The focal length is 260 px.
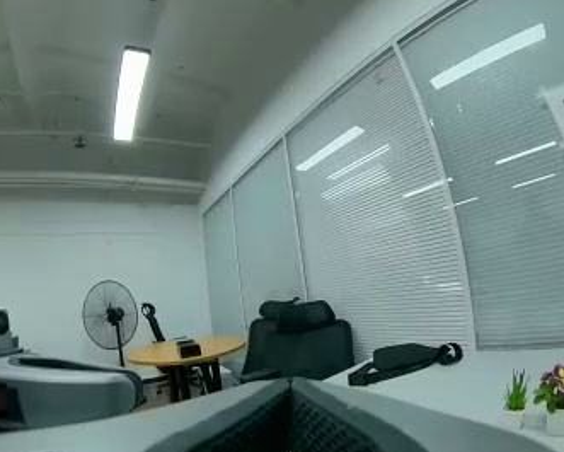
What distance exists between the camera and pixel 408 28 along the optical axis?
1136mm

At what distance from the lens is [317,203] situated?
172.6 cm

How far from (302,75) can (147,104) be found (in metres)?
2.176

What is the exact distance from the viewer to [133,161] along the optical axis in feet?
11.070

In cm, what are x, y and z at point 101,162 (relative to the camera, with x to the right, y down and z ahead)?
(-247.3, -91.1, 313.9)

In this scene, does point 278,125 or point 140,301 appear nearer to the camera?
point 278,125

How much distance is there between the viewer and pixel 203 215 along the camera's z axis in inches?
146.83

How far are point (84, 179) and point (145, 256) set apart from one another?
4.149 ft

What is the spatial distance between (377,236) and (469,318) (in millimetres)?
612

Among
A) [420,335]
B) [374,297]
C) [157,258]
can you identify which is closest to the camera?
[420,335]

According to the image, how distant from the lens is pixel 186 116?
332.2cm

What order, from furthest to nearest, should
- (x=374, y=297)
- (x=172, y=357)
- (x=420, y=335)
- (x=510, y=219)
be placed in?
1. (x=172, y=357)
2. (x=374, y=297)
3. (x=420, y=335)
4. (x=510, y=219)

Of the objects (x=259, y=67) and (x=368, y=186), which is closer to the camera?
(x=368, y=186)

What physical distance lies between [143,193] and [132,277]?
4.002 ft

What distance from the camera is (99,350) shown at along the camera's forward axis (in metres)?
2.623

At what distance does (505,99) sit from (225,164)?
2.740 m

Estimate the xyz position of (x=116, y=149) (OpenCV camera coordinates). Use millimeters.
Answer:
(-2331, -1124, 3285)

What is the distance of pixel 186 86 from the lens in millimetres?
2848

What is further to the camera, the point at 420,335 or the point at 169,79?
the point at 169,79

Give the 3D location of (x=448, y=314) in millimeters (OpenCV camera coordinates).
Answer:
(739, 379, 962)

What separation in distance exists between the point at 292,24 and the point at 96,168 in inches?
116.76

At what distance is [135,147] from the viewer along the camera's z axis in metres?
3.424

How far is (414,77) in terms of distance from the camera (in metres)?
1.154
